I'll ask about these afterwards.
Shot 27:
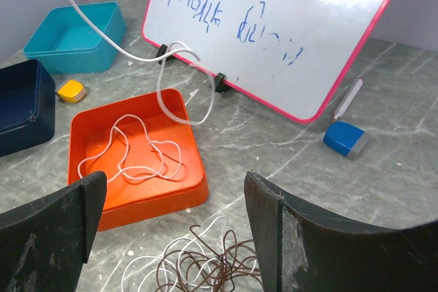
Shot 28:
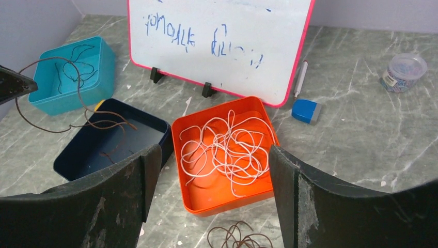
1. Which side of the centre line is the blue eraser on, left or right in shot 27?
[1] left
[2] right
2
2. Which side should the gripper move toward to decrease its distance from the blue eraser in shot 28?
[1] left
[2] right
2
